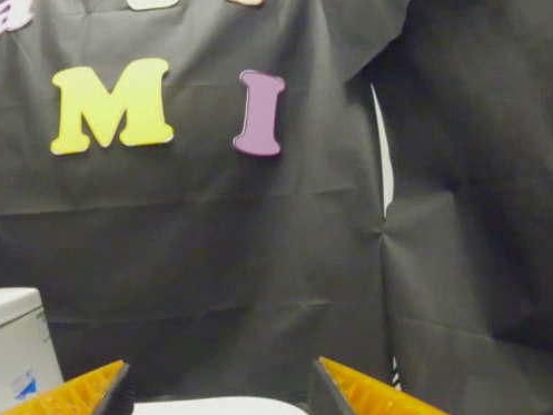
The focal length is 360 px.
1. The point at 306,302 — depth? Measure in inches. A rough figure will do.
From the lens, the point at 306,302 is about 45 in away.
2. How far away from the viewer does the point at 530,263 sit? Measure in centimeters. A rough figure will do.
The estimated depth of the point at 530,263 from the camera is 55 cm.
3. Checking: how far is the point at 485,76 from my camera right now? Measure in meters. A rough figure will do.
The camera sees the point at 485,76 at a depth of 0.56 m.
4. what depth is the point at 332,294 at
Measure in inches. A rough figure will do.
The point at 332,294 lies at roughly 44 in from the camera.
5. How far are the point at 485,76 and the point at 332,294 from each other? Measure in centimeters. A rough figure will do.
The segment joining the point at 485,76 and the point at 332,294 has a length of 85 cm.
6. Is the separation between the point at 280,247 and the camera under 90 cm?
No.
